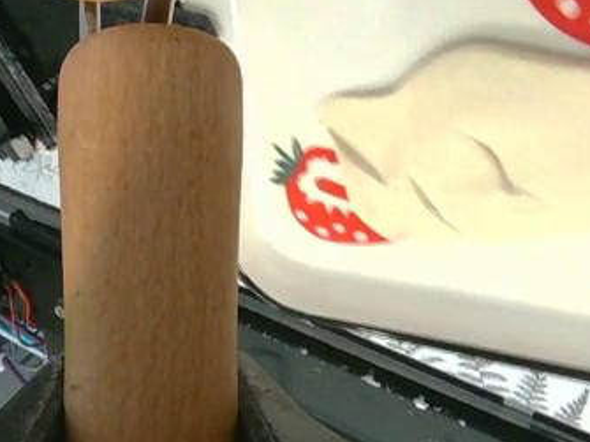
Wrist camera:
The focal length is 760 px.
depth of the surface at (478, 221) 31.8 cm
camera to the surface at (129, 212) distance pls 11.0 cm
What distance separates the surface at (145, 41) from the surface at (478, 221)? 22.7 cm
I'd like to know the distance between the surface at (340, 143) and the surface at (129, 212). 23.1 cm
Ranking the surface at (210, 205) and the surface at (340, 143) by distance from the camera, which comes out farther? The surface at (340, 143)
